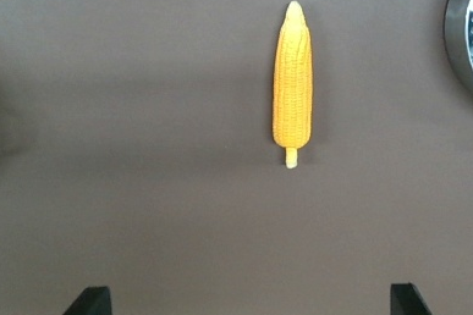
How far is the corn from the fingertips, broken down into sideways, up-down and forward-back?
A) 1.0 inches to the left / 2.6 inches up / 16.3 inches forward B) 1.0 inches to the right / 2.6 inches up / 16.3 inches forward C) 1.0 inches to the right / 2.6 inches down / 16.3 inches forward D) 1.0 inches to the left / 2.6 inches down / 16.3 inches forward
Answer: B
